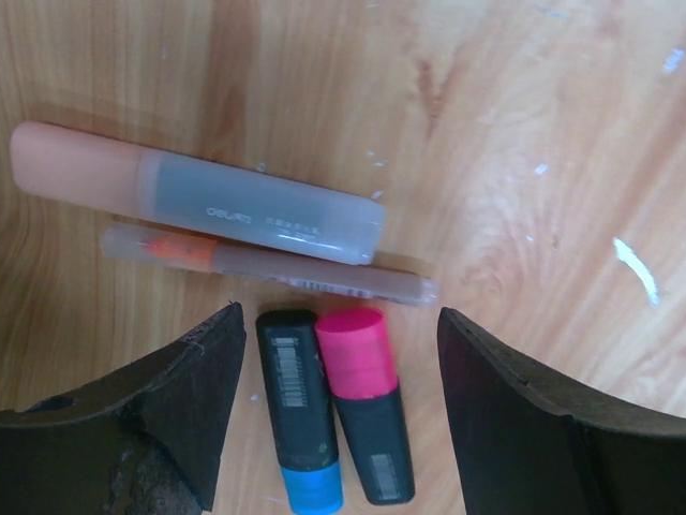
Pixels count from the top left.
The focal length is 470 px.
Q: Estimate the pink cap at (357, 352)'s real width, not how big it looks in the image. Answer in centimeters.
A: 2.5
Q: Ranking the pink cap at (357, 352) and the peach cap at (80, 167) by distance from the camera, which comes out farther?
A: pink cap
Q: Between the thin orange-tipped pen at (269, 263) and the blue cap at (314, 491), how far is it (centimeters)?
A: 11.1
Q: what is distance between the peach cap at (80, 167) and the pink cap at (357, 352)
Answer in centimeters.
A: 11.0
